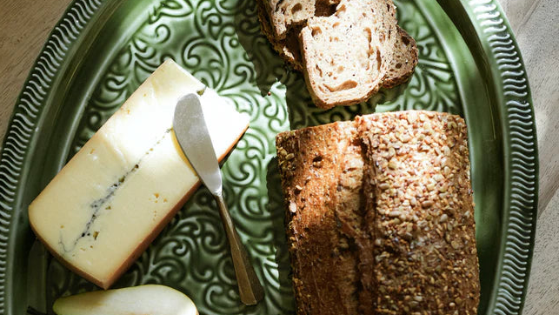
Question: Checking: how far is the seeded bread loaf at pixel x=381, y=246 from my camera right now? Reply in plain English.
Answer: Maybe 49.6 centimetres.

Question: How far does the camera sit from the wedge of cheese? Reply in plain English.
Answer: I'd estimate 54.2 centimetres.

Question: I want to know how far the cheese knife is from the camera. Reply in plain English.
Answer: Roughly 54.2 centimetres from the viewpoint.

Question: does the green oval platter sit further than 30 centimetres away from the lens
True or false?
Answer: True.

